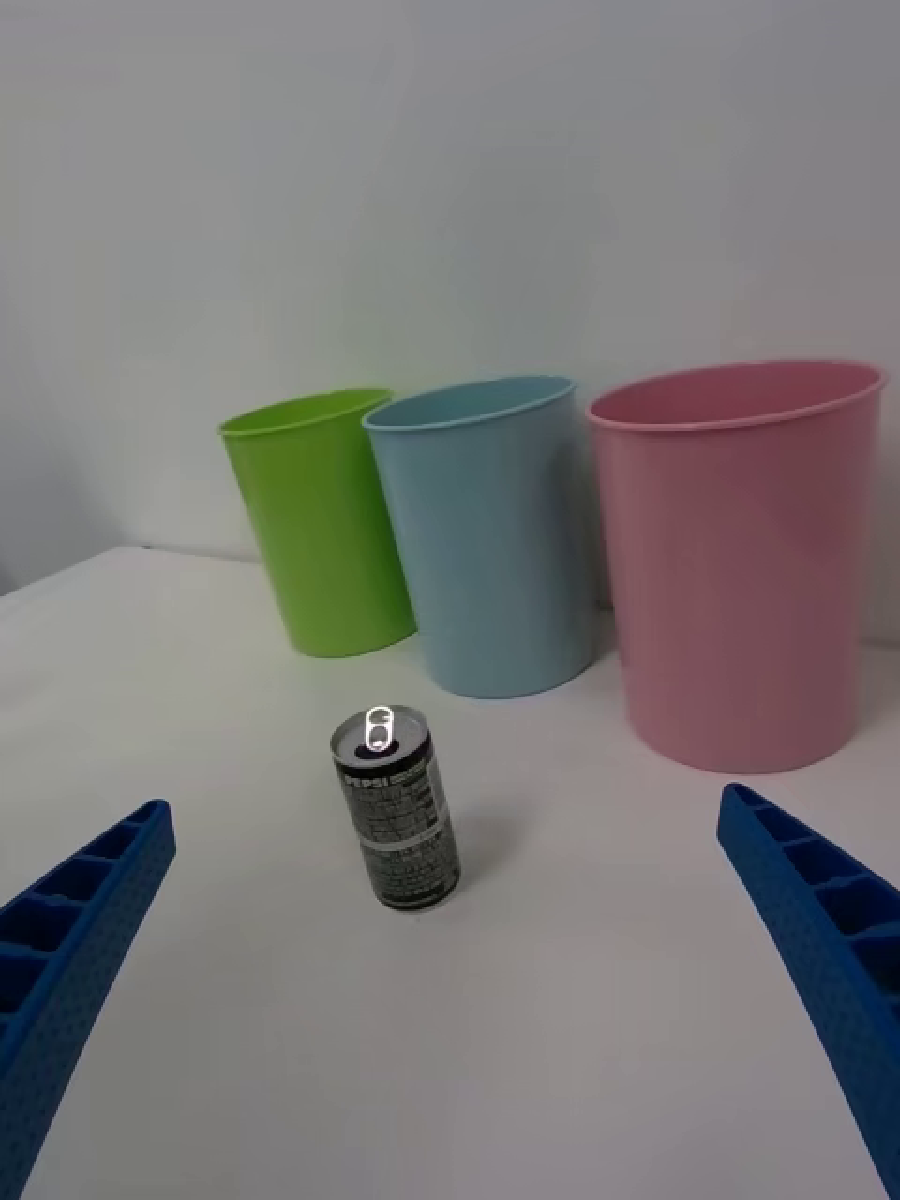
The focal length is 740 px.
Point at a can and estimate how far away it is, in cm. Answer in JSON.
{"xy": [398, 809], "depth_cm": 37.4}
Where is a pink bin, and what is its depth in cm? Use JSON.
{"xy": [741, 561], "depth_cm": 39.6}
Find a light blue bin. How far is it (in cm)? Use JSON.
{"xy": [494, 535], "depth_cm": 52.6}
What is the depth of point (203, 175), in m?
0.74
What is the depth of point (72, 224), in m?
0.89
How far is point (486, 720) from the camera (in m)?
0.56
